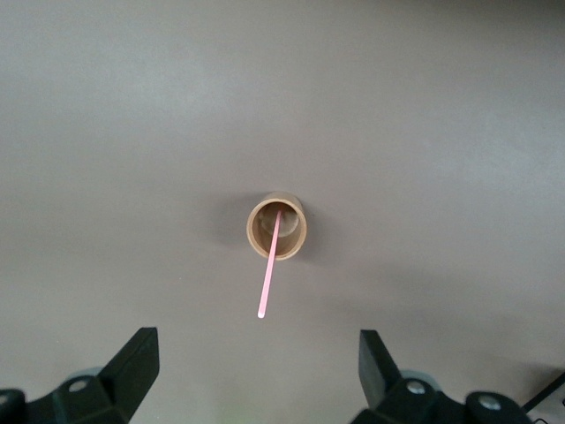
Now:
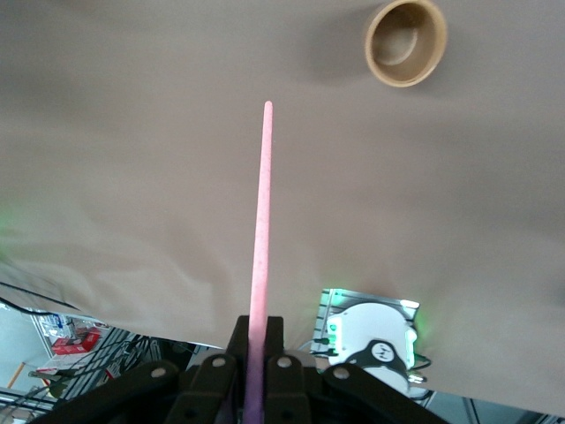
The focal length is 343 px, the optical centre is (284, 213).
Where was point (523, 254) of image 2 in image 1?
hidden
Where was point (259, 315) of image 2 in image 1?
moved
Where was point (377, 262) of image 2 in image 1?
[274, 407]
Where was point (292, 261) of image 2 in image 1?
[188, 404]
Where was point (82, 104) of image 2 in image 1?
out of view
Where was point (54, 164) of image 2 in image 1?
out of view
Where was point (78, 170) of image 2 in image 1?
out of view
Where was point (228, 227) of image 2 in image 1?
hidden
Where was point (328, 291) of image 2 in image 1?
out of view
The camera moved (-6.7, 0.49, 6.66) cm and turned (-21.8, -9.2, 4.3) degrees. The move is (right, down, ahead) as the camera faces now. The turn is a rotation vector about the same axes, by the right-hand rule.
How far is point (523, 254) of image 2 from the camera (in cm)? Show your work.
Match in image 1: hidden, so can't triangulate
Depth ≈ 59.1 cm
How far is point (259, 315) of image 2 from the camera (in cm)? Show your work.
Match in image 1: it moved, so can't triangulate
Depth ≈ 14.7 cm
